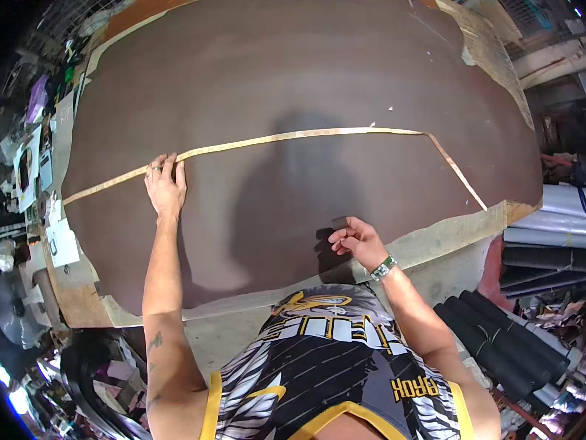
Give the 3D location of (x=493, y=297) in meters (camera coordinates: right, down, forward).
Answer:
(2.122, 0.814, 1.578)

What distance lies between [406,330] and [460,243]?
0.428 meters

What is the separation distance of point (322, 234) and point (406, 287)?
233 millimetres

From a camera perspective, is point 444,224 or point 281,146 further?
point 444,224

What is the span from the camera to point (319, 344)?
23.1 centimetres

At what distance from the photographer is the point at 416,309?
353 mm

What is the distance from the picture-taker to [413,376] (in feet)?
0.590

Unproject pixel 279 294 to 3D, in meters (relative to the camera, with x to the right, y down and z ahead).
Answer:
(-0.035, 0.182, 0.537)

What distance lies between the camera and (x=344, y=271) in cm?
55.1

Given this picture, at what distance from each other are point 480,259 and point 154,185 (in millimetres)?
2433

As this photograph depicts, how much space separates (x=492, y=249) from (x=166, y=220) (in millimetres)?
2580

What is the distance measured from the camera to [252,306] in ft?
1.782

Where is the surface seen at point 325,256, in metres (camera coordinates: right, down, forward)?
(0.078, 0.090, 0.540)

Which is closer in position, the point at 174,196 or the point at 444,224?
the point at 174,196

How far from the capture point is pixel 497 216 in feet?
1.951

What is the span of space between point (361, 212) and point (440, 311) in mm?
1733

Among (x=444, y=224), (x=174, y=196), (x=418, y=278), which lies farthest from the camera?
(x=418, y=278)

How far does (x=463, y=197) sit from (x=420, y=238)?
22.6 centimetres

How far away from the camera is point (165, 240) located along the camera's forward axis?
420mm

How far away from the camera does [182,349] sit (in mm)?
261

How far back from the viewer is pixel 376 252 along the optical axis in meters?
0.395

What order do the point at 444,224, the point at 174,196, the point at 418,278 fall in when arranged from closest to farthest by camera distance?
1. the point at 174,196
2. the point at 444,224
3. the point at 418,278

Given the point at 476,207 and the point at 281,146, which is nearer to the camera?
the point at 281,146
